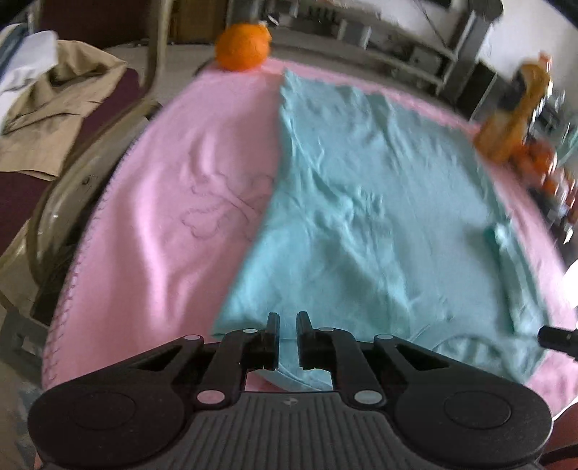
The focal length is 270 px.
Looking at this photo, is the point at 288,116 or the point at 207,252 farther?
the point at 288,116

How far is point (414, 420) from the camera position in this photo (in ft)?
0.157

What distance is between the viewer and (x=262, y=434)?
1.87 inches

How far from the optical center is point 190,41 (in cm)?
152.7

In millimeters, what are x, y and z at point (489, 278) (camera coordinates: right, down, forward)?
(217, 26, 236)

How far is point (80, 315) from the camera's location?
0.140 meters

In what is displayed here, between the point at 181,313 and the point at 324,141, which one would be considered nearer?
the point at 181,313

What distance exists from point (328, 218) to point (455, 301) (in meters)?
0.140

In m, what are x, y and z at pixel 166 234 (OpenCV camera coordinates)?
(-0.096, -0.016, 0.191)

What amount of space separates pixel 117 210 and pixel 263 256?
0.442 ft

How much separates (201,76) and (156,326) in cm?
41.2

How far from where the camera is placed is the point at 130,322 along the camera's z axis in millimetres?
148

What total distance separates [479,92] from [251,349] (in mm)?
2555

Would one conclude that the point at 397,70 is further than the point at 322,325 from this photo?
Yes

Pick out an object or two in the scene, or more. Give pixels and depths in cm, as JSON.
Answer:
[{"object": "light blue garment", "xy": [361, 224], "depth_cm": 23.4}, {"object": "orange ball", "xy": [243, 45], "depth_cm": 33.8}, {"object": "pink blanket", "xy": [163, 217], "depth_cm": 19.9}]

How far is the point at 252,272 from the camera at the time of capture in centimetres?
18.3

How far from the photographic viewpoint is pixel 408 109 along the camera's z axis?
441mm

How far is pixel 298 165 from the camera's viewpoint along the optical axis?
0.797 ft
